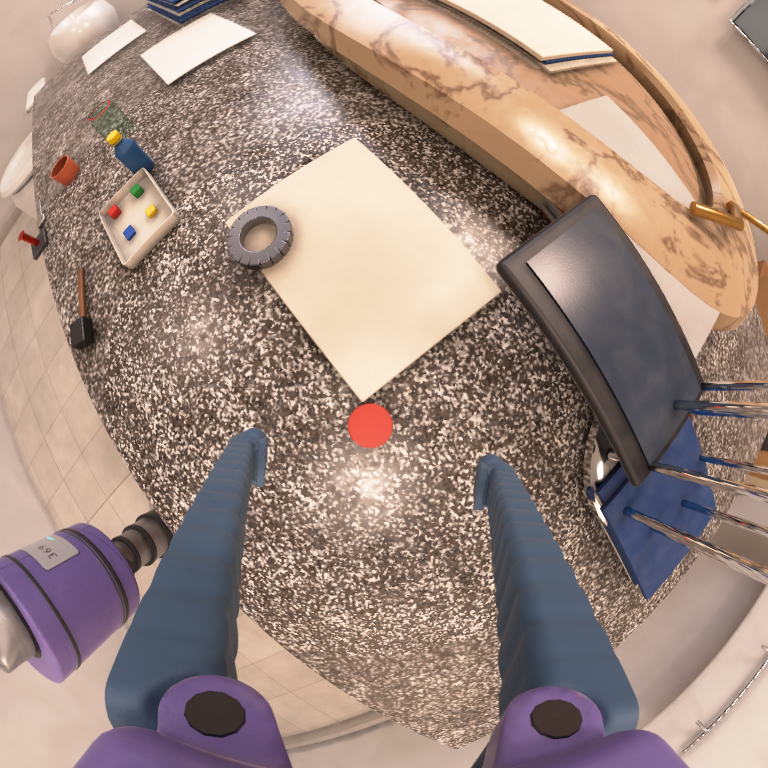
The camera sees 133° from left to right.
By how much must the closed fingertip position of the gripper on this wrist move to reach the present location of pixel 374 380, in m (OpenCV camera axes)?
(-0.002, -0.082, 0.150)

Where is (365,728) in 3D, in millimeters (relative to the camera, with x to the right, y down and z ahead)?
(-112, 2086, 1210)

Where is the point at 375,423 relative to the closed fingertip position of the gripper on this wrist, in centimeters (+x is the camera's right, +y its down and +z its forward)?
(0.0, -2.4, 15.1)

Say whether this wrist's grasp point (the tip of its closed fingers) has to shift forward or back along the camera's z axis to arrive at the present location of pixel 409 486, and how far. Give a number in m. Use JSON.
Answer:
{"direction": "forward", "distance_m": 0.165}

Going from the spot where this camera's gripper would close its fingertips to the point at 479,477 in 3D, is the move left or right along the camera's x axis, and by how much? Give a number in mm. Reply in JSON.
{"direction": "right", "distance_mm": 90}

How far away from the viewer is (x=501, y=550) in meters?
0.130

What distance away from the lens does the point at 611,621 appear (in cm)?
47.0

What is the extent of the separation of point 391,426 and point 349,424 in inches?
2.24

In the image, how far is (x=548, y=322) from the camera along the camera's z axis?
328mm

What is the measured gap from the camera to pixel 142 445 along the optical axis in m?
0.442

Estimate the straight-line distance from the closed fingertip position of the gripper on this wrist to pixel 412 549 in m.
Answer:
0.245

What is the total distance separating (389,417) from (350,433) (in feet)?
0.188

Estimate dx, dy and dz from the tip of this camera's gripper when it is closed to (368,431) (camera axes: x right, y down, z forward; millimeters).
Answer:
(-10, -13, 151)

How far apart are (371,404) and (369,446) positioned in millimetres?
57

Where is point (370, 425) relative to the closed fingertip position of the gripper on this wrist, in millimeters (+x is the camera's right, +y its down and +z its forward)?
(-7, -21, 151)

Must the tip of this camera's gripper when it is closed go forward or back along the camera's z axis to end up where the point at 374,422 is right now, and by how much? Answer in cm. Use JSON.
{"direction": "forward", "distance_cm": 15.1}

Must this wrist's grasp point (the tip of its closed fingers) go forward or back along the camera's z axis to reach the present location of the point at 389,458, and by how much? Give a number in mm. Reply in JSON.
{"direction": "forward", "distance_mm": 165}

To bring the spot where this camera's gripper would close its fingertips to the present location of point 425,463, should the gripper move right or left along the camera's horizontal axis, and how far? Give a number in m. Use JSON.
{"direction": "right", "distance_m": 0.071}

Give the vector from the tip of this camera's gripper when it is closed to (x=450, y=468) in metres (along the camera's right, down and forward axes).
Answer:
(0.108, 0.045, 0.168)

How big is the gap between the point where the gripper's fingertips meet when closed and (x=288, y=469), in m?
0.208
